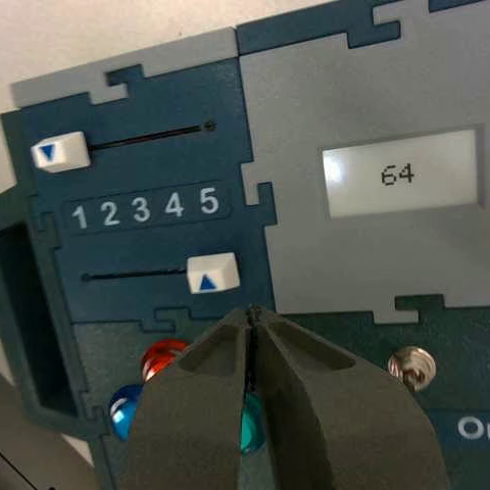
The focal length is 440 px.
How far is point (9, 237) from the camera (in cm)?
21.0
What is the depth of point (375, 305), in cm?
16.4
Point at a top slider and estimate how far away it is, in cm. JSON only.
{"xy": [60, 153], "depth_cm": 16.6}
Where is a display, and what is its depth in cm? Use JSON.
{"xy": [401, 174], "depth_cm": 15.0}
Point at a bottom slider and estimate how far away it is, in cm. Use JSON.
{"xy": [211, 272], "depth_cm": 16.3}
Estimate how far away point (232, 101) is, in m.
0.159
